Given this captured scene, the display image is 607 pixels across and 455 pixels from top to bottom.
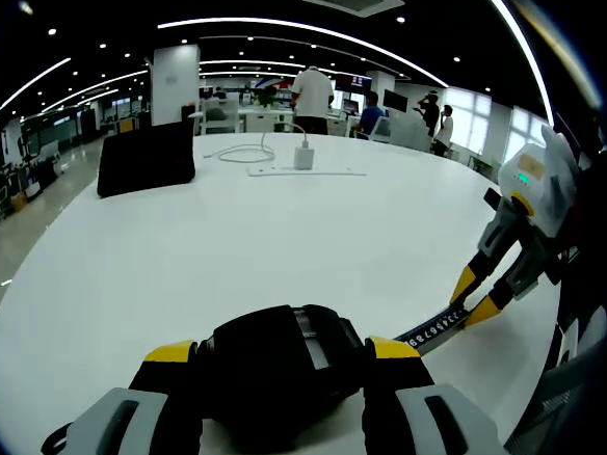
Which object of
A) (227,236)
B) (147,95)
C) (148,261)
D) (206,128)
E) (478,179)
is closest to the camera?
(148,261)

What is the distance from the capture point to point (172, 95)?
3804 mm

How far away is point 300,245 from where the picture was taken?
267mm

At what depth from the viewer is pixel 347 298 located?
0.667 feet

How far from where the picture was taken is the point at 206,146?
2.244 feet

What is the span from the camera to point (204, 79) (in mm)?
4833

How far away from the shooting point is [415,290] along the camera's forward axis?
220 mm

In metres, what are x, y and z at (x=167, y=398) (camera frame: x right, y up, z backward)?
(-0.043, -0.055, -0.045)

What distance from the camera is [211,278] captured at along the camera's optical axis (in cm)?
20.3

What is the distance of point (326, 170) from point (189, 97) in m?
5.337

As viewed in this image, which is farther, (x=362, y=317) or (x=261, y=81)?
(x=261, y=81)

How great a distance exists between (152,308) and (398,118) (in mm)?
1758

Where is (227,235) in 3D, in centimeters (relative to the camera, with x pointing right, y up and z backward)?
(-9.6, -0.9, -26.7)

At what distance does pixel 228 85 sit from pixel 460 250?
674.4 centimetres

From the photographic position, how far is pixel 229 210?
0.321 m

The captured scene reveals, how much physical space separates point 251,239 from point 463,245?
1.153ft

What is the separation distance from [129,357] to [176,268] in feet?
0.366

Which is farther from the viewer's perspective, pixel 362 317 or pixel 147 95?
pixel 147 95

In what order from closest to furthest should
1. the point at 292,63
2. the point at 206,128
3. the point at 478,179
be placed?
the point at 478,179 → the point at 206,128 → the point at 292,63

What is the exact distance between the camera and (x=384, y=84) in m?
5.444

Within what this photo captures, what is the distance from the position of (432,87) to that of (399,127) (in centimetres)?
572.1

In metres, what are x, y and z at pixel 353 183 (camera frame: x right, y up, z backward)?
(0.115, 0.101, -0.490)

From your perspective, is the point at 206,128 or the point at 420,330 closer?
the point at 420,330
